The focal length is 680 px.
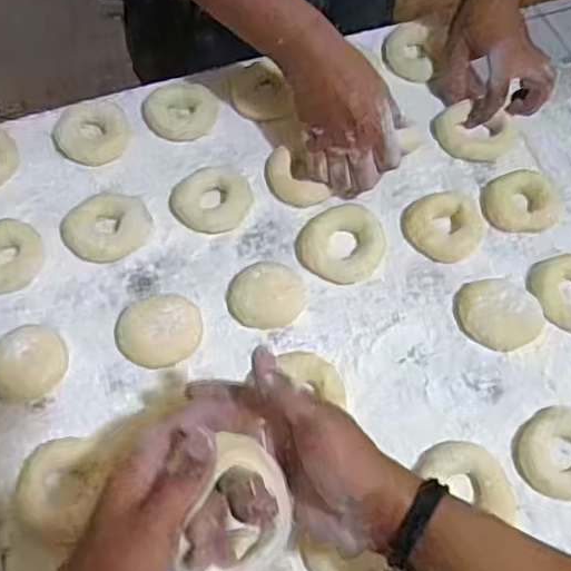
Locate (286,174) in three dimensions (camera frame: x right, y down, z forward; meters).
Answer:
(0.001, -0.109, 0.664)

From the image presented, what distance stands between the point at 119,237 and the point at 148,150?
10.8 centimetres

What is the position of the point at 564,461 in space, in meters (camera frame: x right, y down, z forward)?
(0.226, 0.142, 0.538)

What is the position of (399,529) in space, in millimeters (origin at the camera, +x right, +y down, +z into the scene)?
(63, 135, 373)

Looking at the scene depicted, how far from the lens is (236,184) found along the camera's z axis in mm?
651

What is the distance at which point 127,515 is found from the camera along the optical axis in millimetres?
380

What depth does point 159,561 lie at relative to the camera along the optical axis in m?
0.375

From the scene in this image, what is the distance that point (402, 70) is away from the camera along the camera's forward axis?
748mm

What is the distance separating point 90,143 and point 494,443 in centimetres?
47.2

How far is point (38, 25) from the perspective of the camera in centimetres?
141.6

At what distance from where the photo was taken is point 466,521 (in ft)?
1.204

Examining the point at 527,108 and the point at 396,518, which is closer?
the point at 396,518

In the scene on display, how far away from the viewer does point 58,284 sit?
0.612 m

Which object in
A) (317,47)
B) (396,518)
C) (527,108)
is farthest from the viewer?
(527,108)

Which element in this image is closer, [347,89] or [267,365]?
[267,365]

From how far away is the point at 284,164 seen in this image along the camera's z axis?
0.665m

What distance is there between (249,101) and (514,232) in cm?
30.3

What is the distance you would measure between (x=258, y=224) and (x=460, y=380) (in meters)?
0.234

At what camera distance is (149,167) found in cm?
67.7

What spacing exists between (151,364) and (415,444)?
0.227 metres

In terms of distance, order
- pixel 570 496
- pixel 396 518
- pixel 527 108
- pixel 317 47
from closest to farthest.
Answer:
pixel 396 518 < pixel 570 496 < pixel 317 47 < pixel 527 108

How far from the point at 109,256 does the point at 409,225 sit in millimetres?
280

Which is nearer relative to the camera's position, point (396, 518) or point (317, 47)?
point (396, 518)
